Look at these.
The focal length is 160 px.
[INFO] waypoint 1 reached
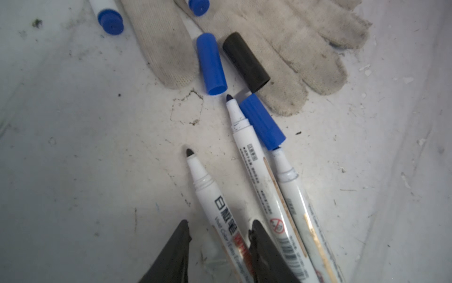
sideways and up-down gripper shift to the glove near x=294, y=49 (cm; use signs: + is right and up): [+5, +9]
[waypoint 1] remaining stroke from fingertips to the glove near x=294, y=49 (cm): 7
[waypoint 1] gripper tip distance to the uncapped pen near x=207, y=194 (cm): 2
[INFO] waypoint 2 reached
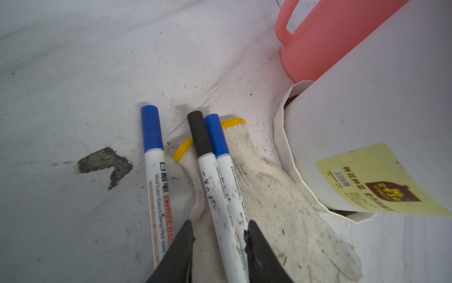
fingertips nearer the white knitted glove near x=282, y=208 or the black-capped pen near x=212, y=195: black-capped pen
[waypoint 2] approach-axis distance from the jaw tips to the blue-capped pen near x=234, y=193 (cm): 3
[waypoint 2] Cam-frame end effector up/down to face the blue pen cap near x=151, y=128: up
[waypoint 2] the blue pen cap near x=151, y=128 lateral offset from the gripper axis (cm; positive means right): -5
